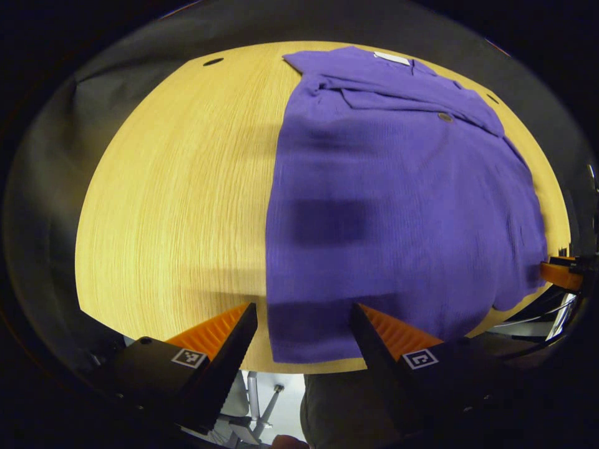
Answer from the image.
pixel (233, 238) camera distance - 19.7 cm.
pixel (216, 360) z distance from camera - 7.1 cm.
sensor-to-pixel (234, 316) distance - 13.0 cm.
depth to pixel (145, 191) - 22.4 cm.
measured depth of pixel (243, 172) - 21.5 cm.
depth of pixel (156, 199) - 21.8 cm.
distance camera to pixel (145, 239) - 20.6 cm.
